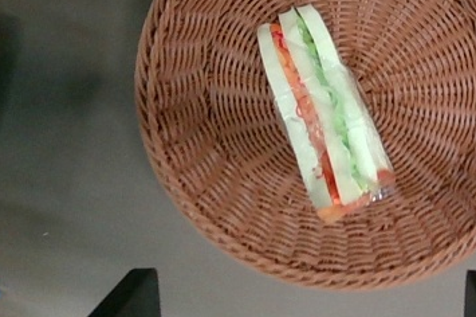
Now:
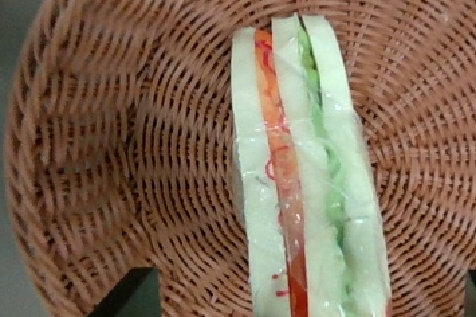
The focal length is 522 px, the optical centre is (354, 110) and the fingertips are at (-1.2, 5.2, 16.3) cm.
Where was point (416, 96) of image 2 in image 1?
[385, 40]
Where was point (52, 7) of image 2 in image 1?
[145, 44]
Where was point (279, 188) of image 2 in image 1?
[306, 121]
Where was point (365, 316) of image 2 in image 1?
[366, 178]
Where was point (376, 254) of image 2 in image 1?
[367, 145]
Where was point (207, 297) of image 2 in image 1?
[285, 201]
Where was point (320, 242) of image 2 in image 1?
[334, 145]
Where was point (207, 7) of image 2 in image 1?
[235, 15]
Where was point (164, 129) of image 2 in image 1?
[229, 101]
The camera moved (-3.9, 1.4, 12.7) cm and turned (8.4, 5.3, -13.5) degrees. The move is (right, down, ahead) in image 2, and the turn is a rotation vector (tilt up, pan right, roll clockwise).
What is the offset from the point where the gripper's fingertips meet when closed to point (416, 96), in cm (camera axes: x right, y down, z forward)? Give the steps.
Same point in image 1: (385, 40)
Lens distortion: small
With the camera's turn undone = (385, 40) rotated by (-8.4, -5.3, 13.5) degrees = (343, 120)
Disparity in x = 343 - 416 = -73 px
Pixels from centre = 343 - 354 = -11 px
Depth = (focal length * move right - pixels from centre * move ahead) / disparity = (522 * (-3.9) - (-11) * 12.7) / (-73) = (-2035.8 - (-139.7)) / (-73) = -1896.1 / (-73) = 26.0 cm
Right of the camera = (x - centre x) * depth / focal length = (416 - 354) * 26.0 / 522 = 3.1 cm
Down from the camera = (y - centre y) * depth / focal length = (96 - 110) * 26.0 / 522 = -0.7 cm
From the fingertips = (right, down, depth) - fingertips = (3.1, -0.7, 26.0) - (-1.2, 5.2, 16.3) = (4.3, -5.9, 9.7) cm
Would the fingertips close on that exact spot? no
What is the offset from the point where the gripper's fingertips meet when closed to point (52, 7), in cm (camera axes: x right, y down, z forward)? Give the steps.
Same point in image 1: (145, 44)
Lens distortion: small
With the camera's turn undone = (145, 44) rotated by (-8.4, -5.3, 13.5) degrees = (104, 65)
Disparity in y = 65 - 7 = 58 px
Pixels from centre = 65 - 110 = -45 px
Depth = (focal length * move down - pixels from centre * move ahead) / disparity = (522 * 1.4 - (-45) * 12.7) / 58 = (730.8 - (-571.5)) / 58 = 1302.3 / 58 = 22.5 cm
Right of the camera: about -13.2 cm
Down from the camera: about -4.5 cm
From the fingertips = (right, down, depth) - fingertips = (-13.2, -4.5, 22.5) - (-1.2, 5.2, 16.3) = (-12.0, -9.7, 6.2) cm
Would the fingertips close on that exact spot? no
